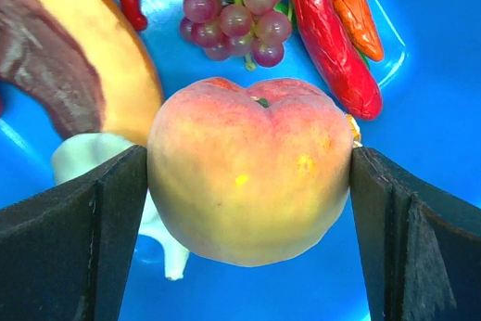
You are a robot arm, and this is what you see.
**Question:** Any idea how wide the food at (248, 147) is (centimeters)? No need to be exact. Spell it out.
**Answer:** Seven centimetres

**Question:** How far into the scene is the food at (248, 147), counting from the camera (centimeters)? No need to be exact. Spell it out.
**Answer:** Twelve centimetres

